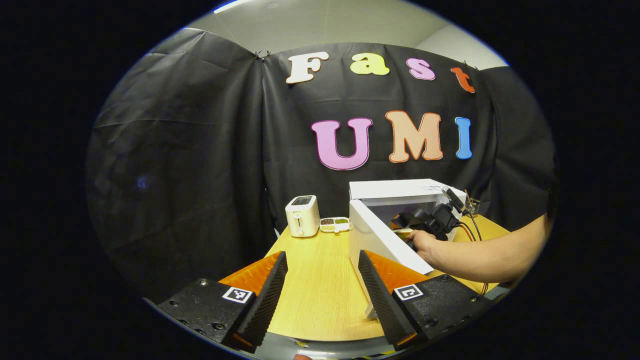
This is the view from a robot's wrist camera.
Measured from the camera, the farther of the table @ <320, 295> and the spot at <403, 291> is the table @ <320, 295>.
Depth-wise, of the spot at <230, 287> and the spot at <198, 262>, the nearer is the spot at <230, 287>.
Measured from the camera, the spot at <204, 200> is 0.478 m away.
